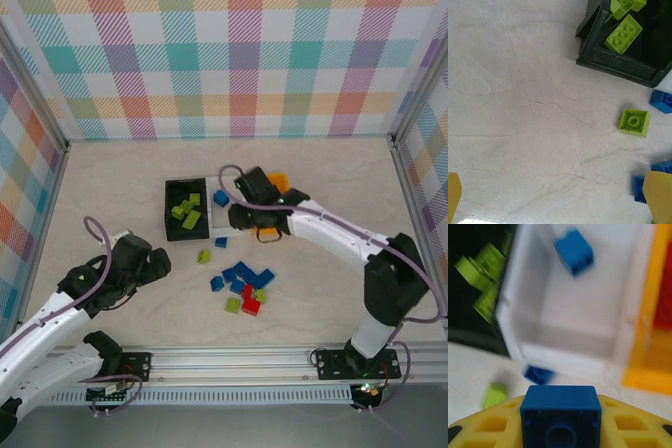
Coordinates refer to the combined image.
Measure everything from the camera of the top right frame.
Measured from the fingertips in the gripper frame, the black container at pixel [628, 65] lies 99mm to the right, 24mm up and 167mm forward.
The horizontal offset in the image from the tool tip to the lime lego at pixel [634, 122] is 115mm to the right.
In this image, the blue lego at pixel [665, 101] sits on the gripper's right.
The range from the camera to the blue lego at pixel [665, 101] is 267mm.
